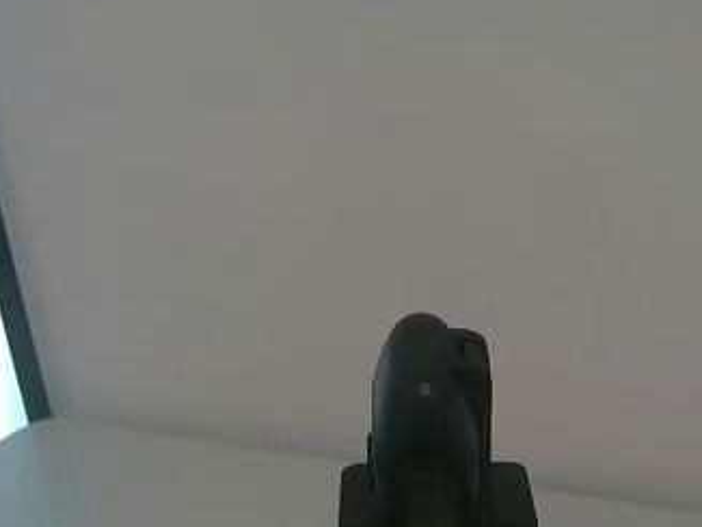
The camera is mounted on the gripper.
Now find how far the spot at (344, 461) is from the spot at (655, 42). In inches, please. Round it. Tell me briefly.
About 16 inches.
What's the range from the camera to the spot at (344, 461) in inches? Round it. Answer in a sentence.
It's 29 inches away.
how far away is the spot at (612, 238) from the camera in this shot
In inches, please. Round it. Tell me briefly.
Maybe 22 inches.
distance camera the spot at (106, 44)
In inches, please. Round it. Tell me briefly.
Estimated at 29 inches.
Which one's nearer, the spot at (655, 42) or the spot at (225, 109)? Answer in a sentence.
That would be the spot at (655, 42).
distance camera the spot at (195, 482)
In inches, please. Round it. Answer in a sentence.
The depth is 27 inches.
